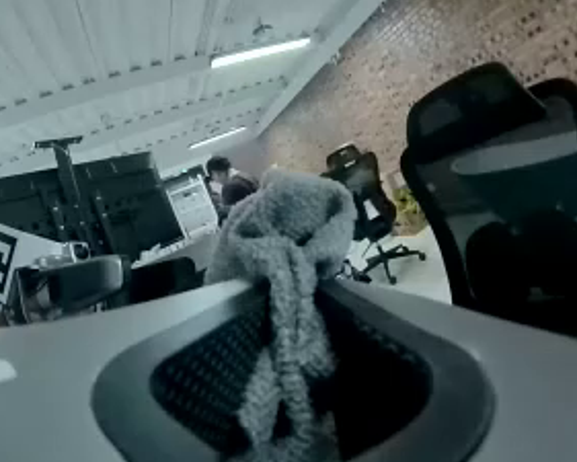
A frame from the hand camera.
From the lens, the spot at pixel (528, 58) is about 1.93 m away.
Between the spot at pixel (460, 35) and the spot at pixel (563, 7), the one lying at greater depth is the spot at pixel (460, 35).
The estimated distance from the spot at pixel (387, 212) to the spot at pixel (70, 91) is 3.51 m.
